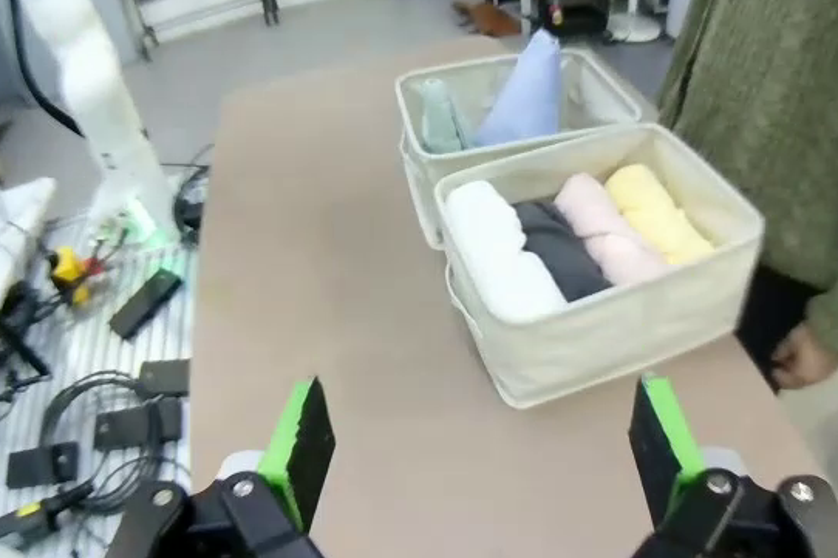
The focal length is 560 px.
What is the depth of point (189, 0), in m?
3.80
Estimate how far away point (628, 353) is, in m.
0.52
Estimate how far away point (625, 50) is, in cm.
309.7
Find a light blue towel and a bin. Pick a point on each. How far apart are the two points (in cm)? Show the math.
Light blue towel: pixel (524, 112), depth ≈ 71.9 cm
Bin: pixel (617, 331), depth ≈ 49.1 cm
Difference across the image ≈ 25.8 cm
Depth difference = 71.9 - 49.1 = 22.8 cm
Total distance = sqrt(difference across the image^2 + depth difference^2) = sqrt(25.8^2 + 22.8^2) = 34.4 cm
